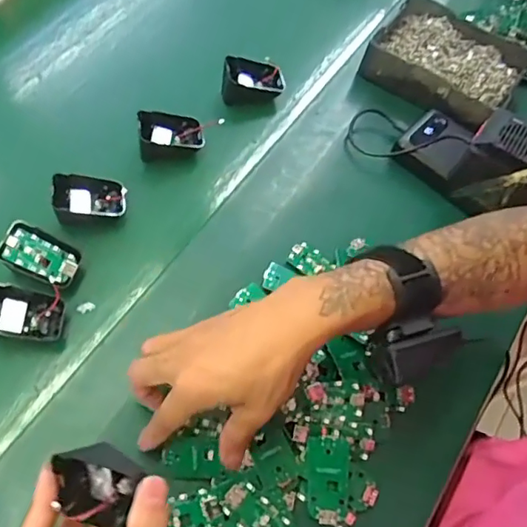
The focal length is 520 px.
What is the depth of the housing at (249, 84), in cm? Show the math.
Endpoints: (221, 82), (284, 81)
Physical span ≈ 7.1 cm
Apparent span = √((284 − 221)² + (82 − 81)²) = 63 px
Distance from the camera = focal length × physical span ÷ apparent span = 520 × 7.1 ÷ 63 = 58.6 cm
